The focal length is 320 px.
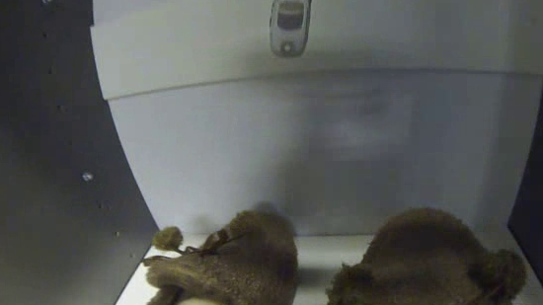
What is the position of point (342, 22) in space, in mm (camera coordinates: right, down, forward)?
(40, -97, 190)

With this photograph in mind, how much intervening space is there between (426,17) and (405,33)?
0.019m

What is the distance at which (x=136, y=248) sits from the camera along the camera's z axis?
283 mm

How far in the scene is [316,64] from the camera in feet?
0.682

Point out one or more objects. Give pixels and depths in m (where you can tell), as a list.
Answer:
- back wall [326,142]: 0.236 m
- cabinet floor [317,255]: 0.259 m
- shoe cabinet [20,181]

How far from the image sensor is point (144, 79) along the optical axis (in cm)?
23.7

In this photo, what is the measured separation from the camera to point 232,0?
0.643 ft

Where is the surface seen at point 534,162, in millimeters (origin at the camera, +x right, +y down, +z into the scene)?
(208, 6, 197)

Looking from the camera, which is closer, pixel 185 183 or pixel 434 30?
pixel 434 30

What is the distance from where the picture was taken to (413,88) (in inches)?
7.93

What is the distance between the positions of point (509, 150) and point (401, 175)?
95 millimetres

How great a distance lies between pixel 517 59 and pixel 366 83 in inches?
4.45

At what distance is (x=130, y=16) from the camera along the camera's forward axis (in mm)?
212

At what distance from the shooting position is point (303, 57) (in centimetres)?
20.7

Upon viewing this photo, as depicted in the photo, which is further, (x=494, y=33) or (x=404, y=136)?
(x=404, y=136)

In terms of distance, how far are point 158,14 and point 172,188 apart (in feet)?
0.560

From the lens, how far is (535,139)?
0.194 m
